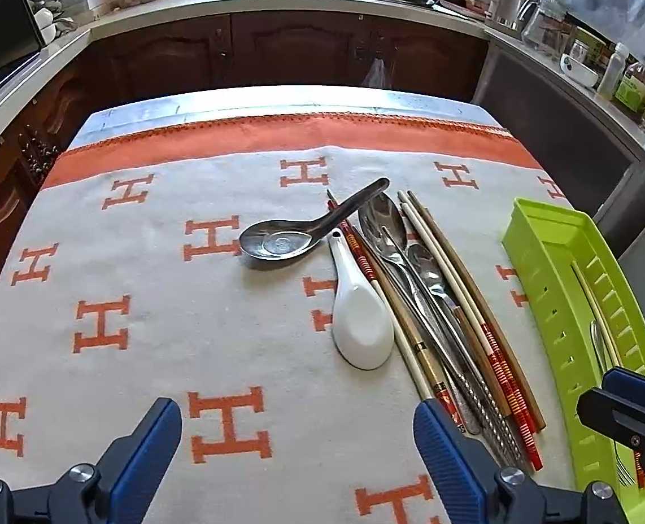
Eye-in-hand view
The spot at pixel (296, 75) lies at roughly 85.0 cm from the camera.
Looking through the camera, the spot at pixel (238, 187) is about 31.0 cm away.
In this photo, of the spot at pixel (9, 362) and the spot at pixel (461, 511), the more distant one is the spot at pixel (9, 362).
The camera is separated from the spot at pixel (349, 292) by 22.6 cm.
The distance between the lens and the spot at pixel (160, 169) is 32.4 cm.
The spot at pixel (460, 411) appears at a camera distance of 19.8 cm.
